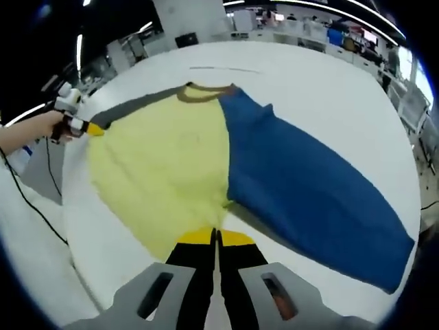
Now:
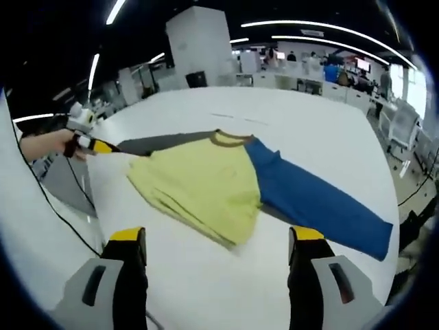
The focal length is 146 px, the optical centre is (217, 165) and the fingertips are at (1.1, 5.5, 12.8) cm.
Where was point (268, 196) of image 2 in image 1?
[241, 188]
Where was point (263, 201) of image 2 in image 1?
[231, 195]
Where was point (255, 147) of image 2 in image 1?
[235, 100]
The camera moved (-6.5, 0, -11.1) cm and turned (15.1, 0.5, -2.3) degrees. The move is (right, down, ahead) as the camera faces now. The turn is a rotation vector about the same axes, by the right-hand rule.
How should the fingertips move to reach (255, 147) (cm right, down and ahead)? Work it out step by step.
Match in image 1: (235, 100)
Lens distortion: small
Corrected for the turn = (235, 100) rotated by (-15.1, -0.5, 2.3) degrees = (234, 143)
Shift in x = 234 - 255 = -21 px
Pixels from centre = 234 - 217 = 17 px
Depth = (focal length · move right - pixels from centre · move ahead) / shift = (146 · (-6.5) - 17 · (-11.1)) / (-21) = (-949 - (-188.7)) / (-21) = -760.3 / (-21) = 36.2 cm
Right of the camera ≈ 9.7 cm
Down from the camera ≈ -4.7 cm
From the fingertips = (right, down, depth) - fingertips = (9.7, -4.7, 36.2) - (1.1, 5.5, 12.8) = (8.6, -10.2, 23.4) cm
Would closing now pinch that exact spot? no
